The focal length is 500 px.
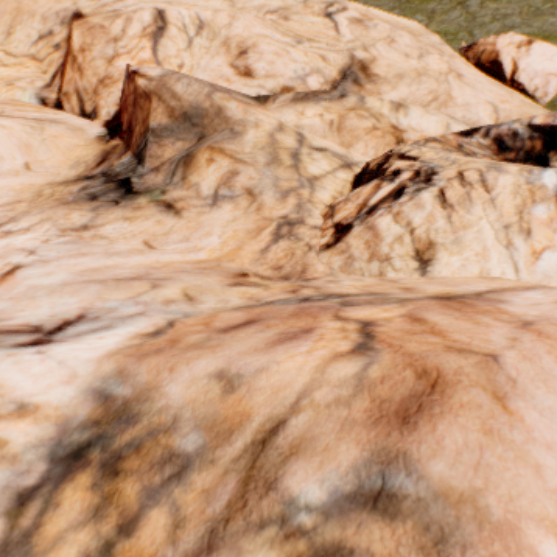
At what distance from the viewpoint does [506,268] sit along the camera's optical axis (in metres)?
5.78

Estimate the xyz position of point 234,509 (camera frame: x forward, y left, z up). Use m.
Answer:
(2.33, 0.20, -1.00)

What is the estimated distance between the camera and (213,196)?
852 centimetres

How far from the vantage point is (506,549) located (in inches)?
73.7

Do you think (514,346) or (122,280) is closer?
(514,346)

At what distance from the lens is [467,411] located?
2241 millimetres

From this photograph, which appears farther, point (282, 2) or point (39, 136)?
point (282, 2)

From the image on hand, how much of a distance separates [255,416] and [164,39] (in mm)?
13602

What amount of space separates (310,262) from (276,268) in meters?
0.47

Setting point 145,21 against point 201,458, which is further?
point 145,21

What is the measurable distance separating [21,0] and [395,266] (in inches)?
885

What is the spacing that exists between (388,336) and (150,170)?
8.10 metres

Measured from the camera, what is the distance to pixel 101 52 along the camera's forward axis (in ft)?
44.1

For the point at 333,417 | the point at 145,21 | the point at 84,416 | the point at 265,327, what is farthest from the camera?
the point at 145,21

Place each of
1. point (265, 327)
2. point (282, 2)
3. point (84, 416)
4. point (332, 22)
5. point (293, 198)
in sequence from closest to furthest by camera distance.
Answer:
1. point (84, 416)
2. point (265, 327)
3. point (293, 198)
4. point (332, 22)
5. point (282, 2)

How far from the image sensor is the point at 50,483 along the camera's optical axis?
2.90 m

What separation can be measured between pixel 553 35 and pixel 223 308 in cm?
1690

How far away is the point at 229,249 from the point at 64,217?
3.40 m

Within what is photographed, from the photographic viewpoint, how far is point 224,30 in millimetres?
14122

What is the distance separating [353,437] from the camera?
2.35 metres

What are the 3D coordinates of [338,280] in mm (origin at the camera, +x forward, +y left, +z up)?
(5841, -698, 5)

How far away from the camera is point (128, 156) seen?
11.0 m

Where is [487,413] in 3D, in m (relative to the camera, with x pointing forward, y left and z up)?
(2.25, -0.91, -0.57)
